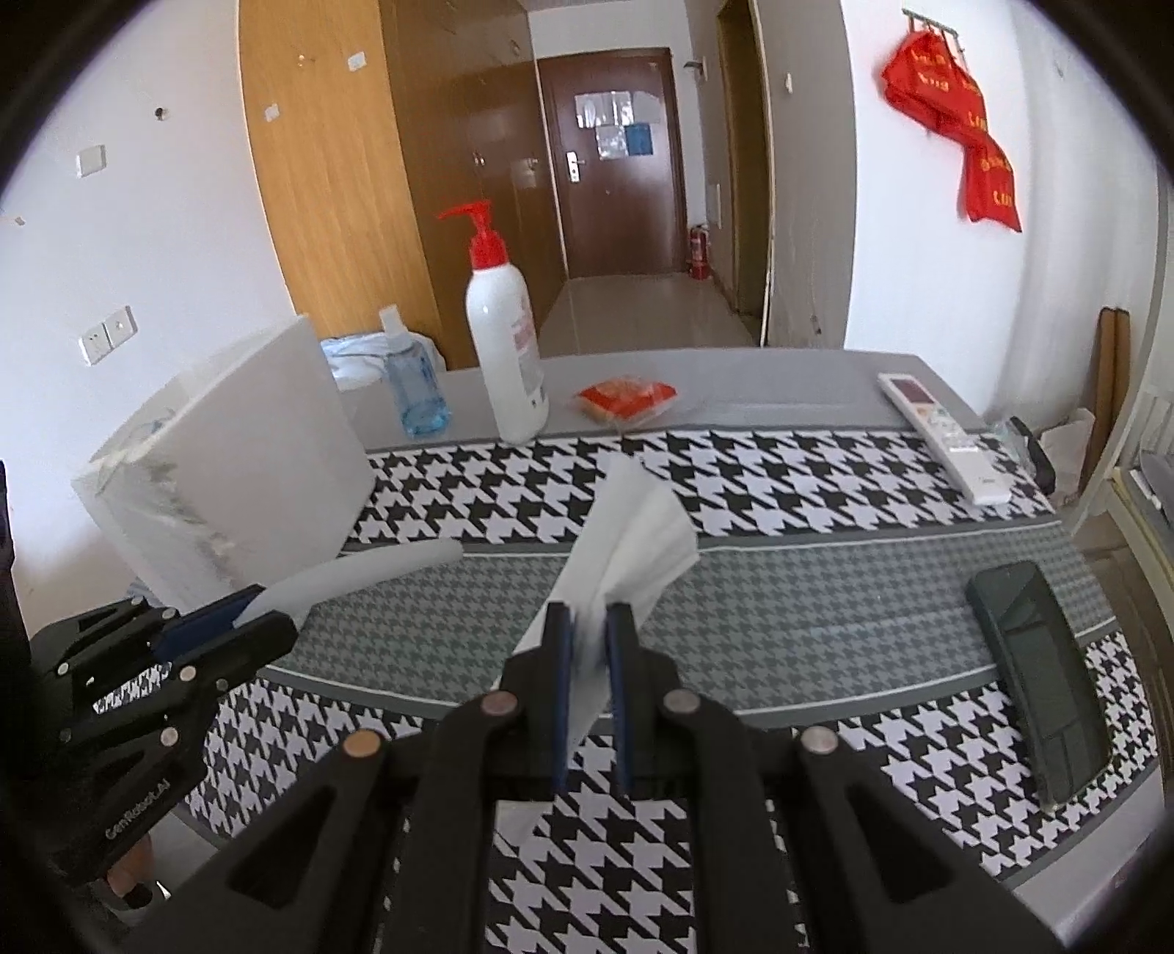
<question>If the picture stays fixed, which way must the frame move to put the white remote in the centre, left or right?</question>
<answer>right</answer>
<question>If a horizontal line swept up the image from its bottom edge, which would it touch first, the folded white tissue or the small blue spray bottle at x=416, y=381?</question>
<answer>the folded white tissue</answer>
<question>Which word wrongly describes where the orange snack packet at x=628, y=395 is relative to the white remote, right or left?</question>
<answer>right</answer>
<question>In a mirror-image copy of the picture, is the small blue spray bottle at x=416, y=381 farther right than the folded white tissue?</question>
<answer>yes</answer>
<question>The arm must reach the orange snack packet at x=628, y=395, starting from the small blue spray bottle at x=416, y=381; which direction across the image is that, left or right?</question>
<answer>right</answer>
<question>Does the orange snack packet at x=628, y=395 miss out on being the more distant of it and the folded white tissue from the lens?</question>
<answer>no</answer>
